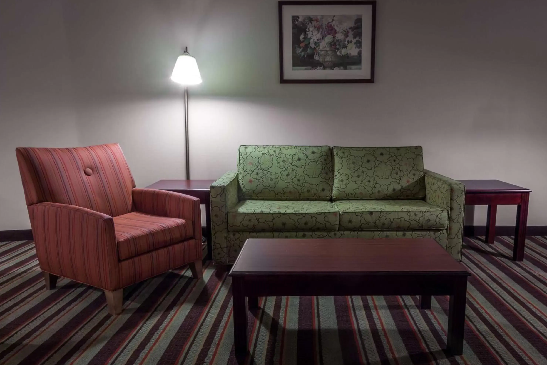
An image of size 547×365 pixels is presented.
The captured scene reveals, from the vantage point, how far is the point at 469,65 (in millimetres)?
3278

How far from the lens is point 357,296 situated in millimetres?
2269

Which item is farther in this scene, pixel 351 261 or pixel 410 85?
pixel 410 85

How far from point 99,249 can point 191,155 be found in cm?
157

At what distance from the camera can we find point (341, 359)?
5.42ft

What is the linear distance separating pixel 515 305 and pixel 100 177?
2.62 meters

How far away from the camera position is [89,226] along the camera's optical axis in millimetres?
2032

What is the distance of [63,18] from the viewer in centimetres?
326

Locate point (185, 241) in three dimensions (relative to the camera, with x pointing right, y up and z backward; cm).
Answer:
(-56, -38, -245)

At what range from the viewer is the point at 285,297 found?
2.30 metres

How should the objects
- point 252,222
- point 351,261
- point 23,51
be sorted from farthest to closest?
point 23,51, point 252,222, point 351,261

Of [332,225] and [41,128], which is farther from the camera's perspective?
[41,128]

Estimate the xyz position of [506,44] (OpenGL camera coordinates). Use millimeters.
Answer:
(1956, 1158, -3232)

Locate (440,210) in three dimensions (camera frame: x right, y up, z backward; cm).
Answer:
(115, -19, -265)

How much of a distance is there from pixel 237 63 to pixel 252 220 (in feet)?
4.85

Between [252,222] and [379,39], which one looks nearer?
[252,222]

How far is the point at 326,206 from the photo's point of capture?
280cm

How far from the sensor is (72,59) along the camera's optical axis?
10.9 feet

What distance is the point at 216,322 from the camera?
1975 millimetres

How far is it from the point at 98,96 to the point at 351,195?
2.33 meters

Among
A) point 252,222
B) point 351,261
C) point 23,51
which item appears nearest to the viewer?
point 351,261

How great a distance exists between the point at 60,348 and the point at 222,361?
755 mm

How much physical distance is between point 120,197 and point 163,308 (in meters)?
0.90
